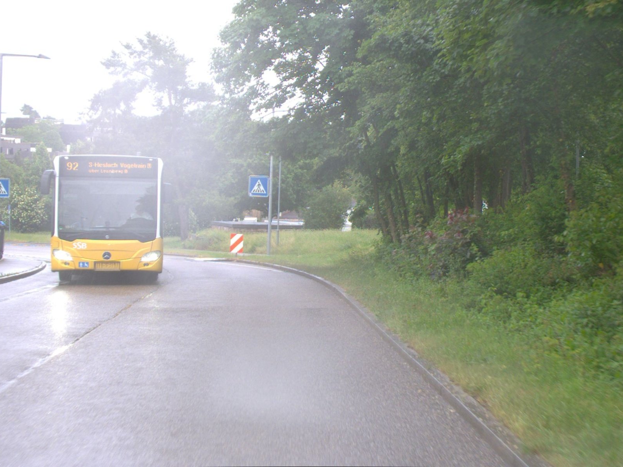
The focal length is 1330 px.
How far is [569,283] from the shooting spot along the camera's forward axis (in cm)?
1937

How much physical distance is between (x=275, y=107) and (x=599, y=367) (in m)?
24.4

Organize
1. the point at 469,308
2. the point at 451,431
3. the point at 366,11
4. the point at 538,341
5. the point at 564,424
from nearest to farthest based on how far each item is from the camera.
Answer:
the point at 564,424 → the point at 451,431 → the point at 538,341 → the point at 469,308 → the point at 366,11

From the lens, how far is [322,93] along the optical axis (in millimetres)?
34636

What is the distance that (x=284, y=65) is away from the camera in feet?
120

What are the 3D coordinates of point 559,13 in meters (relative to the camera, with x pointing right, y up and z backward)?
(2.87, 2.53, -15.43)

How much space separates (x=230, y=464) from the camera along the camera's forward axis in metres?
8.14

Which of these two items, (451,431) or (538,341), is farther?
(538,341)

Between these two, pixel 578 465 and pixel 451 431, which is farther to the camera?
pixel 451 431

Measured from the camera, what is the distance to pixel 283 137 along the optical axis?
3482cm

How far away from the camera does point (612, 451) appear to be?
7.95m

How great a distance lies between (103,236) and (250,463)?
75.3 feet

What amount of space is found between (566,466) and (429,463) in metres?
1.07

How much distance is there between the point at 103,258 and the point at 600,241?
15.4 meters

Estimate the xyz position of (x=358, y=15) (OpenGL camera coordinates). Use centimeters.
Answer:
(121, 551, -3397)

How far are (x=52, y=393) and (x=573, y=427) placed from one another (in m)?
4.65

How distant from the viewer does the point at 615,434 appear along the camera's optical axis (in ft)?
27.3

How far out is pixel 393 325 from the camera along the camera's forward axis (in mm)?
17510

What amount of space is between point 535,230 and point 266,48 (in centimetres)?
1589

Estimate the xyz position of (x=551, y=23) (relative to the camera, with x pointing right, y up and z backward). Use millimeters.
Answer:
(2759, 2403, -15339)

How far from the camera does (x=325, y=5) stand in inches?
1519

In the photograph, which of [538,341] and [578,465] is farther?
[538,341]

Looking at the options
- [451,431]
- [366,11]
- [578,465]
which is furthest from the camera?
[366,11]
